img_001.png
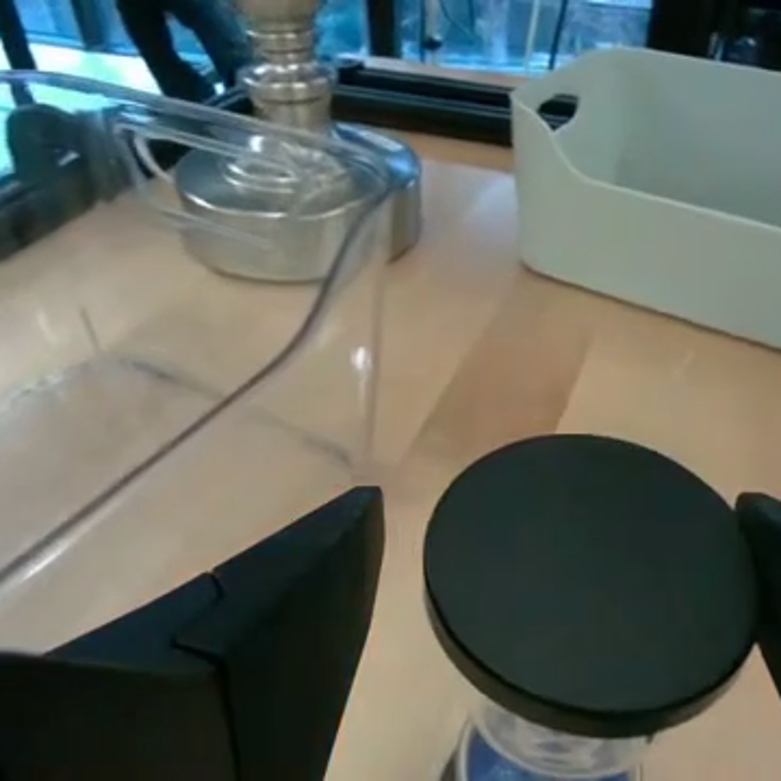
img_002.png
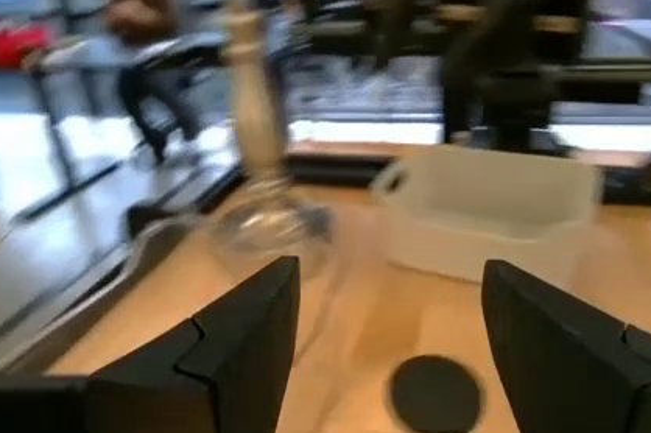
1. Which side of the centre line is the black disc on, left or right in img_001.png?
right
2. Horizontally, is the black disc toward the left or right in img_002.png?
right
